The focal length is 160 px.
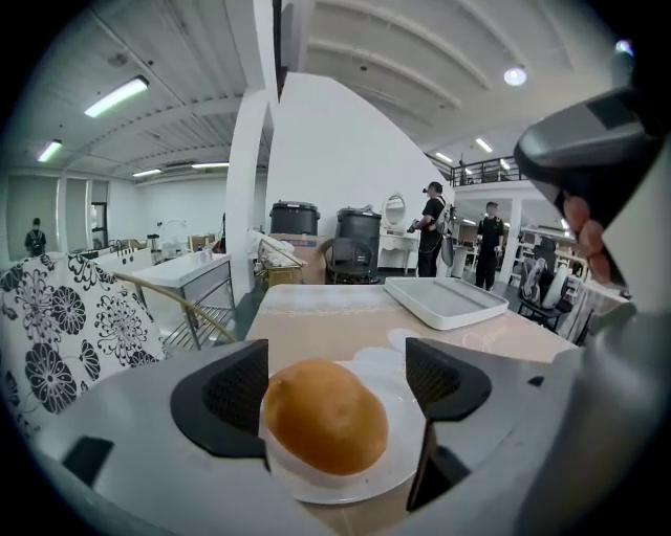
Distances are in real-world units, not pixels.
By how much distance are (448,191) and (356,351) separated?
13.303ft

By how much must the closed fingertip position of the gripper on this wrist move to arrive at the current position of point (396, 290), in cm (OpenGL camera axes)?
(12.7, -0.3, -23.9)

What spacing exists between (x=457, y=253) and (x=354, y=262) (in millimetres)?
2656

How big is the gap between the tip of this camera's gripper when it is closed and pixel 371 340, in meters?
0.12

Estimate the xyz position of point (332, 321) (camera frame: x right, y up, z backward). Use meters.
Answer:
(-0.008, -0.092, -0.252)

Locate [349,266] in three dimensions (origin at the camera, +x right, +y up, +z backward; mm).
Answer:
(126, -2, -1693)

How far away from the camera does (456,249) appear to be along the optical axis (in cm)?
294.7

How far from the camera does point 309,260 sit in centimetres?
162.4

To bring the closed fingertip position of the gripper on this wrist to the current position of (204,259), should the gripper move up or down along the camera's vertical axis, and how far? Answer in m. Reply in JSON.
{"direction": "up", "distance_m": 0.104}

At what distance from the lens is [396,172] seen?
248.8cm

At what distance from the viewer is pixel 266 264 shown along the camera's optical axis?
1087 millimetres

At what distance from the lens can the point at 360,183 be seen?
2374mm

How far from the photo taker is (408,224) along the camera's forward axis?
110.61 inches

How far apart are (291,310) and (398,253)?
296.9 centimetres

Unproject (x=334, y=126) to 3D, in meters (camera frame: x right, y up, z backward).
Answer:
(-0.046, 2.227, -2.026)

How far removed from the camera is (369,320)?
262 mm

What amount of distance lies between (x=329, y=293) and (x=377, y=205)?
2553 millimetres

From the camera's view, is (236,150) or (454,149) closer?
(236,150)

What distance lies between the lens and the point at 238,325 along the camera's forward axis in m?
1.11

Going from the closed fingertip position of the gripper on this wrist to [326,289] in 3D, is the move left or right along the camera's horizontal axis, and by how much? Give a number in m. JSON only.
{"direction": "left", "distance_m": 0.035}

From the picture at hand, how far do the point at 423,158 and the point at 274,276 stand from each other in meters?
3.38

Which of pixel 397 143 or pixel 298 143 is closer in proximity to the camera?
pixel 298 143

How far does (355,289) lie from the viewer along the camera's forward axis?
38.5 centimetres

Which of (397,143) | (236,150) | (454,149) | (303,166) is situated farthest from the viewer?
(454,149)

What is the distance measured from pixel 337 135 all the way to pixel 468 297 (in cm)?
277.8

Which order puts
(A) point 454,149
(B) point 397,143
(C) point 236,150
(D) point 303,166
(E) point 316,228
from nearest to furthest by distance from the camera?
(C) point 236,150 < (E) point 316,228 < (D) point 303,166 < (B) point 397,143 < (A) point 454,149

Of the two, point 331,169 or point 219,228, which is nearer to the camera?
point 331,169
